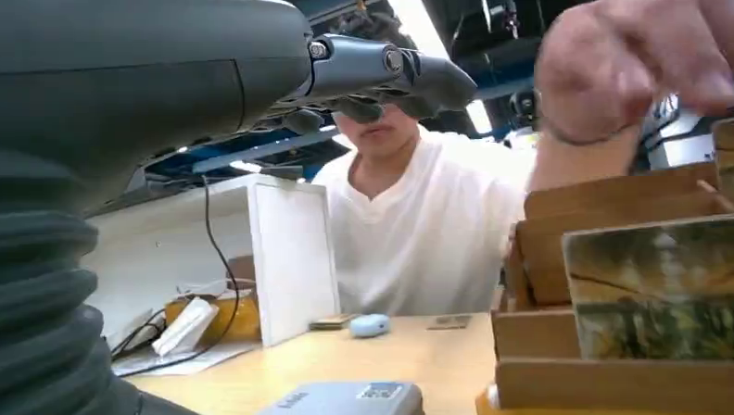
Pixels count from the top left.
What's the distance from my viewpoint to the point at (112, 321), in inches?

37.0

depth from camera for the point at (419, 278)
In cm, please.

69.6

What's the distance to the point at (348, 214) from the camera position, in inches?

29.8

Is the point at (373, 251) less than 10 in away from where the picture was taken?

No.

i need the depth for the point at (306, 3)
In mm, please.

2669

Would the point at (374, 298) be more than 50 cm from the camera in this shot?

Yes.

